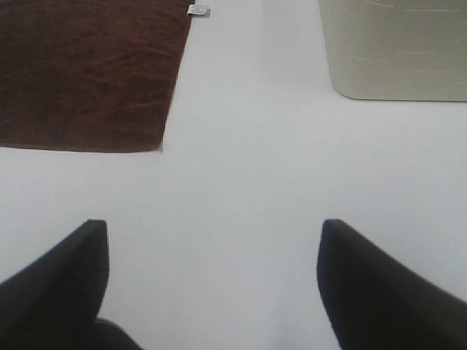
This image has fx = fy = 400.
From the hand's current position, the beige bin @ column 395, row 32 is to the right.
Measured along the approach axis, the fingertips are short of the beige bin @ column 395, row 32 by 11in.
